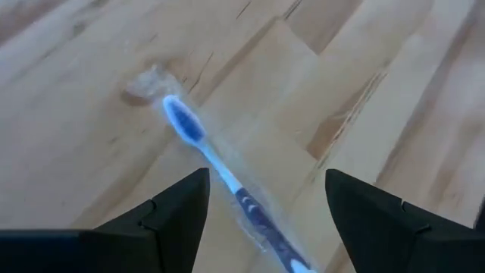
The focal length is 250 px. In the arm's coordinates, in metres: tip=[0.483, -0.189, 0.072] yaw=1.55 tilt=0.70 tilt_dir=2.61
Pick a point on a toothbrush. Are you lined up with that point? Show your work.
Toothbrush: pixel (184, 120)
Where the gripper would land if it went straight down: (236, 186)
Error right in the image ≈ -0.033 m
Error up in the image ≈ 0.037 m
Image right, in the arm's axes = (cos(yaw), sin(yaw)) = (cos(1.55), sin(1.55)) = (0.021, 1.000)
Image up, in the arm's axes = (-sin(yaw), cos(yaw)) = (-1.000, 0.021)
Move = error right × image right + error up × image up = -0.033 × (0.021, 1.000) + 0.037 × (-1.000, 0.021) = (-0.038, -0.032) m
Goal = tip + move = (0.483, -0.189) + (-0.038, -0.032) = (0.445, -0.221) m
Distance to move = √((-0.038)² + (-0.032)²) = 0.050 m
Lined up (within 0.02 m)? 0.050 ≥ 0.02, so no
